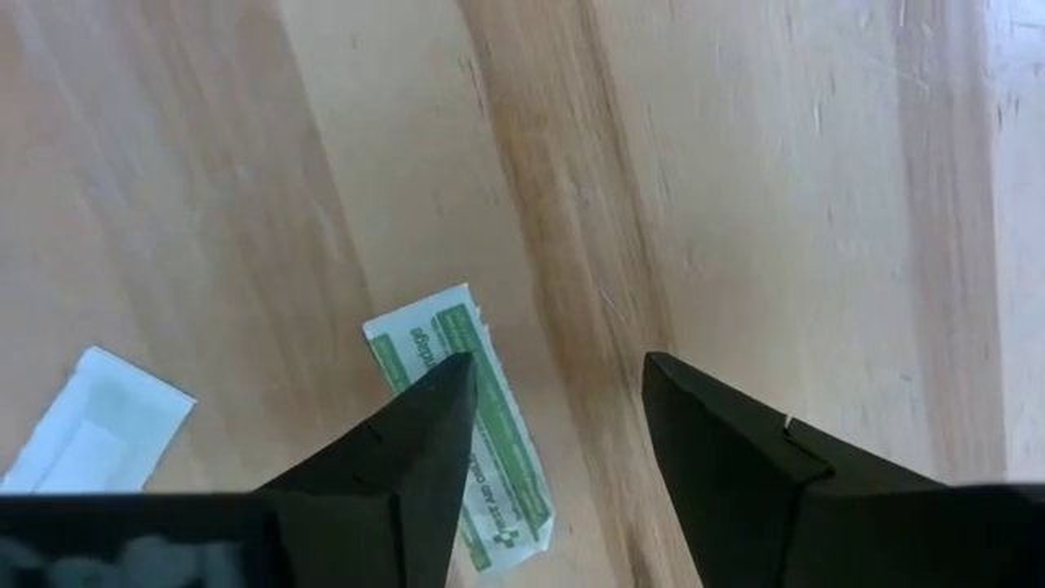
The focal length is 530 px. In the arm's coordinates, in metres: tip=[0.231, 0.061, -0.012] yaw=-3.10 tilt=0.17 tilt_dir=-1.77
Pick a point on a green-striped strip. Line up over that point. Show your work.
Green-striped strip: pixel (503, 446)
Spot straight below the gripper: (571, 383)
Offset right in the image ≈ -0.015 m
Offset up in the image ≈ -0.013 m
Image right, in the arm's axes = (cos(yaw), sin(yaw)) = (cos(-3.10), sin(-3.10)) = (-0.999, -0.042)
Image up, in the arm's axes = (-sin(yaw), cos(yaw)) = (0.042, -0.999)
Move = offset right × image right + offset up × image up = -0.015 × (-0.999, -0.042) + (-0.013) × (0.042, -0.999) = (0.014, 0.014) m
New position = tip + move = (0.231, 0.061) + (0.014, 0.014) = (0.245, 0.075) m
Distance to move = √(0.014² + 0.014²) = 0.01980 m
Lined up to begin with (within 0.02 m)? 0.01980 < 0.02, so yes
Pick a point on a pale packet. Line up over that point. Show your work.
Pale packet: pixel (90, 418)
Spot straight below the gripper: (571, 383)
Offset right in the image ≈ -0.093 m
Offset up in the image ≈ -0.004 m
Image right, in the arm's axes = (cos(yaw), sin(yaw)) = (cos(-3.10), sin(-3.10)) = (-0.999, -0.042)
Image up, in the arm's axes = (-sin(yaw), cos(yaw)) = (0.042, -0.999)
Move = offset right × image right + offset up × image up = -0.093 × (-0.999, -0.042) + (-0.004) × (0.042, -0.999) = (0.093, 0.008) m
New position = tip + move = (0.231, 0.061) + (0.093, 0.008) = (0.324, 0.069) m
Distance to move = √(0.093² + 0.008²) = 0.093 m
Lined up to begin with (within 0.02 m)? 0.093 ≥ 0.02, so no
